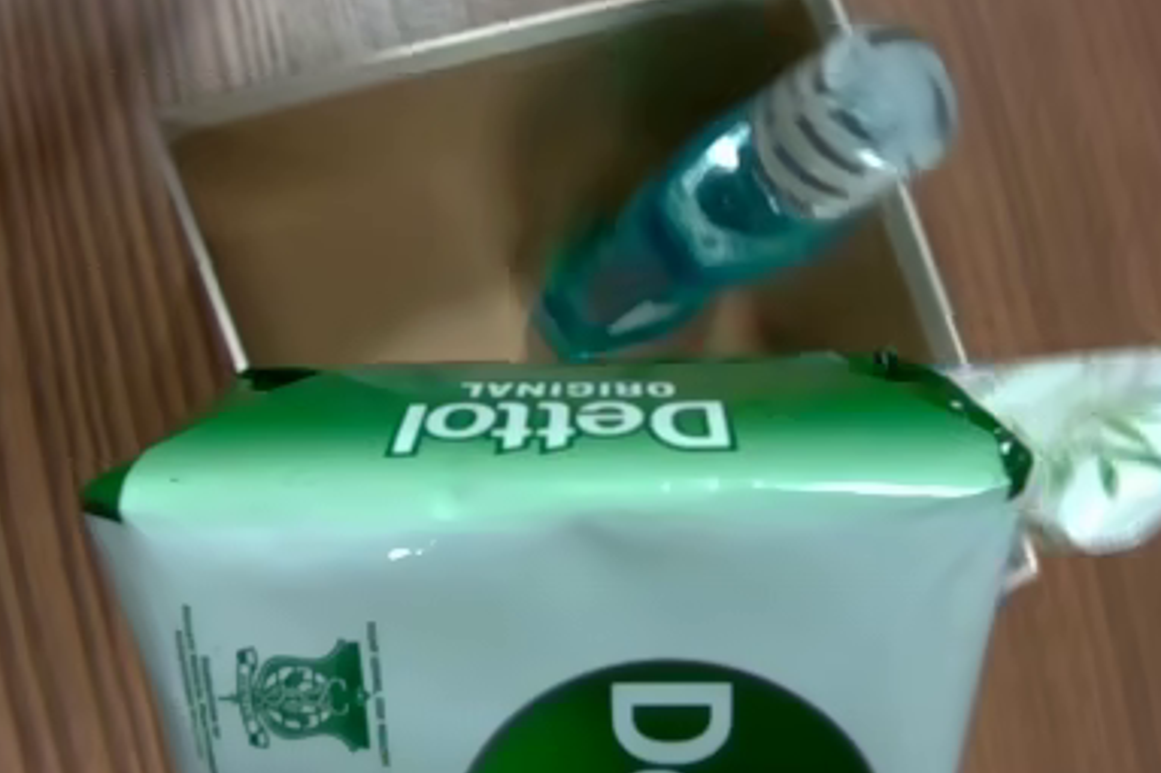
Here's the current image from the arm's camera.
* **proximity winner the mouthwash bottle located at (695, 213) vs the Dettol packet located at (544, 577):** the Dettol packet
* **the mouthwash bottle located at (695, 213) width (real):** 1.5in
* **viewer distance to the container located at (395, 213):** 13.2in
